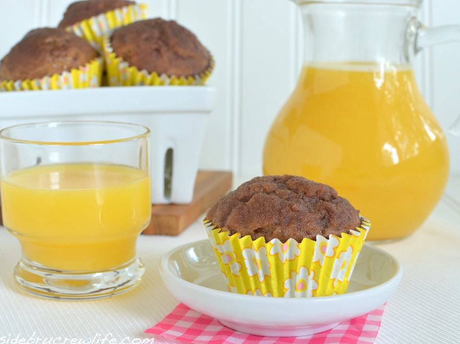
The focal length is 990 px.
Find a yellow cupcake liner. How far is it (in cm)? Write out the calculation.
Location: (287, 262)
Edges: (218, 262), (355, 262)
Apparent size = 355 - 218 = 137 px
Actual size ~ 5.9 cm
Depth = focal length * actual size / apparent size = 990 * 5.9 / 137 = 42.6 cm
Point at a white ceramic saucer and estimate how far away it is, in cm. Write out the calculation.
Location: (275, 312)
Edges: (165, 284), (389, 297)
Apparent size = sqrt((389 - 165)**2 + (297 - 284)**2) = 224 px
Actual size ~ 9.3 cm
Depth = focal length * actual size / apparent size = 990 * 9.3 / 224 = 41.1 cm
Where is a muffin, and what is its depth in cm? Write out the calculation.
Location: (286, 238)
Edges: (206, 228), (362, 244)
Apparent size = sqrt((362 - 206)**2 + (244 - 228)**2) = 157 px
Actual size ~ 6.8 cm
Depth = focal length * actual size / apparent size = 990 * 6.8 / 157 = 42.9 cm
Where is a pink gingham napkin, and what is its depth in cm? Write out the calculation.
Location: (238, 340)
Edges: (144, 331), (374, 339)
Apparent size = sqrt((374 - 144)**2 + (339 - 331)**2) = 230 px
Actual size ~ 9.7 cm
Depth = focal length * actual size / apparent size = 990 * 9.7 / 230 = 41.8 cm
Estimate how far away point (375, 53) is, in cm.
54.6
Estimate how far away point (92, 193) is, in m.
0.464
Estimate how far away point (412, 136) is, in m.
0.546
